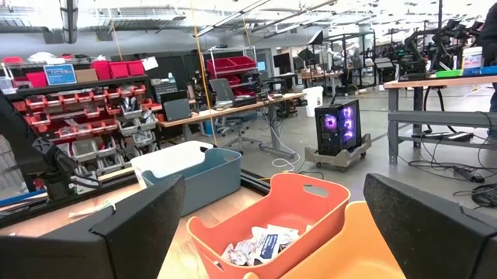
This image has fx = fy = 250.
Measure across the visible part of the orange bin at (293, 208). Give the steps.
Physical size: about 22.0 cm
Edge pixels: (203, 263), (347, 190)
Apparent size = sqrt((347 - 203)^2 + (263 - 190)^2) = 161 px
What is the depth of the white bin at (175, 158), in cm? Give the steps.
Physical size: about 20.9 cm
Edge pixels: (135, 174), (205, 143)
Apparent size = sqrt((205 - 135)^2 + (174 - 143)^2) = 77 px
Distance from the camera = focal length * physical size / apparent size = 250 * 20.9 / 77 = 67.9 cm
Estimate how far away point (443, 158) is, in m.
2.319
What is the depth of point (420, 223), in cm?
7.5
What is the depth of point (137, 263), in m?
0.071
